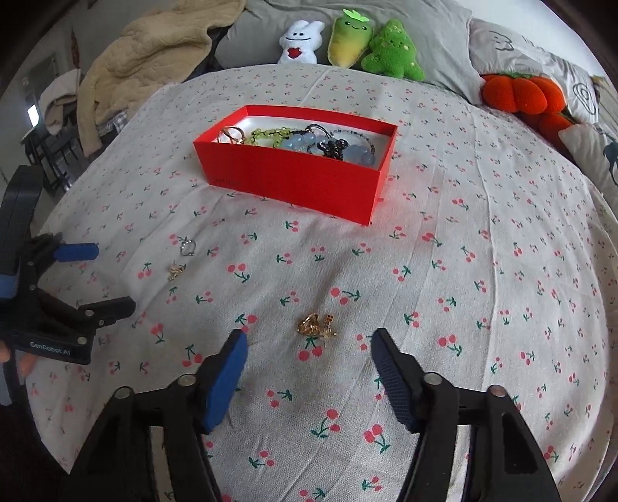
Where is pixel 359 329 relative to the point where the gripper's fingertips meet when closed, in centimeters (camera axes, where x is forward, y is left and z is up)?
(1.1, -2.8, 0.1)

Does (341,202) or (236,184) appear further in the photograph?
(236,184)

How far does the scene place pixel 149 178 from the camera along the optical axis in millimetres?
235

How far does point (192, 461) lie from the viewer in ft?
0.13

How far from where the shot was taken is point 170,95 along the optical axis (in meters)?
0.45

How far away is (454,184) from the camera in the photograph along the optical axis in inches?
8.38

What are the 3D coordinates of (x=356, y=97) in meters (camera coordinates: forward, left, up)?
(0.314, -0.077, 0.290)

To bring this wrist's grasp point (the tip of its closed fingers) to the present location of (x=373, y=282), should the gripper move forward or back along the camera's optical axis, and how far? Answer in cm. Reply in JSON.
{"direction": "forward", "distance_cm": 2.7}

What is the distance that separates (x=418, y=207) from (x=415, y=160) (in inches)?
3.08

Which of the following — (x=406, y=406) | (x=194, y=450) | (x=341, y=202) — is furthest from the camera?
(x=341, y=202)

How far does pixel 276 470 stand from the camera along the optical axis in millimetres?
91

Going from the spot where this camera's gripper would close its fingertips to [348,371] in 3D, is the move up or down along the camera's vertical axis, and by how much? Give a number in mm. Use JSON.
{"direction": "down", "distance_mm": 20}

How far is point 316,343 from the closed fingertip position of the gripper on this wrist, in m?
0.01

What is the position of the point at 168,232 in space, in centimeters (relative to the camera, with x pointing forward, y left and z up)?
(19.0, 13.2, 3.6)

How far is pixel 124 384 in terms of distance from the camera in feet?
0.36

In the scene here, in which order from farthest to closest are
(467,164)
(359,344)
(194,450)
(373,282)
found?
(467,164)
(373,282)
(359,344)
(194,450)

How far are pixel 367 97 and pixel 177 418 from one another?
438 mm

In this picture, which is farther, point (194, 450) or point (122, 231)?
point (122, 231)

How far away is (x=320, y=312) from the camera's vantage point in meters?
0.15

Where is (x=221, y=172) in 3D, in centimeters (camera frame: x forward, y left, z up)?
(20.7, 8.7, 9.7)

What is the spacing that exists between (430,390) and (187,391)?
0.08m

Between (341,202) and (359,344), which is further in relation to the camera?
(341,202)

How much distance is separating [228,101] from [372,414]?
1.713 feet

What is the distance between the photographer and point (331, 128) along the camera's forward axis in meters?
0.21

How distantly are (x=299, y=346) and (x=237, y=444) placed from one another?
0.07 meters

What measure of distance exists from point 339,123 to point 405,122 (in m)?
0.16

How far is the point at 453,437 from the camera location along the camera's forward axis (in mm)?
45
